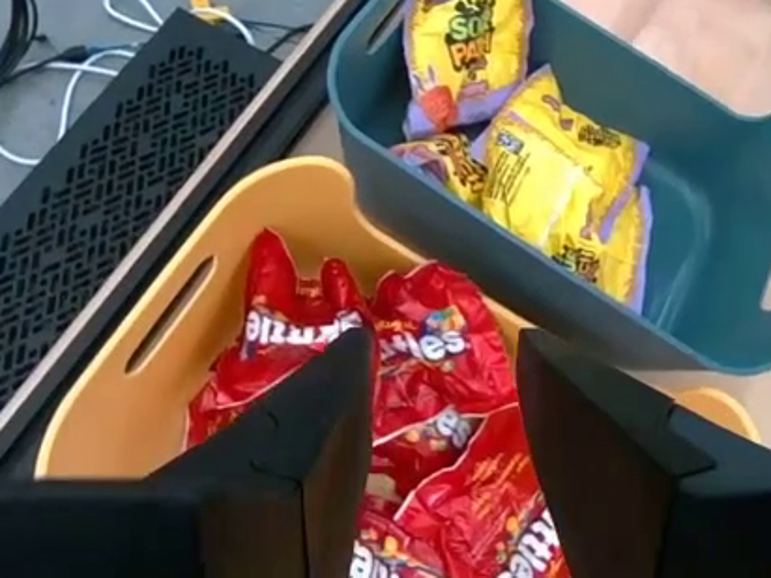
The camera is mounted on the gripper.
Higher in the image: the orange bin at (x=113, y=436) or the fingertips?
In the image, the fingertips appear higher than the orange bin at (x=113, y=436).
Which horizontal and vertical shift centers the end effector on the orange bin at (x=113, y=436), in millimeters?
The in-plane displacement between the gripper axis and the orange bin amounts to 102 mm left and 66 mm down.
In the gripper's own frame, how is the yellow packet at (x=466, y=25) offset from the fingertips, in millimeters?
In the end effector's own frame, reaching the yellow packet at (x=466, y=25) takes a move of 18 mm right, 57 mm up and 200 mm forward.
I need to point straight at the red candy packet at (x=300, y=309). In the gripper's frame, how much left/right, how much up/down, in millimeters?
Aligning the claw with the red candy packet at (x=300, y=309) in the gripper frame takes 49 mm left and 42 mm down.
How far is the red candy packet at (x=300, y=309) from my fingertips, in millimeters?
Measured from the fingertips, the red candy packet at (x=300, y=309) is 124 mm away.
